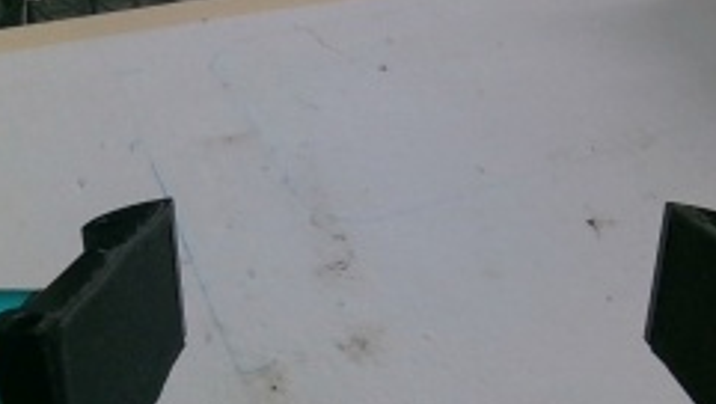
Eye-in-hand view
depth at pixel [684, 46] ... 17 inches
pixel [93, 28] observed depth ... 16 inches
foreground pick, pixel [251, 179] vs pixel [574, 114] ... Pixel [251, 179]
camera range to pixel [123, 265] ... 3 inches
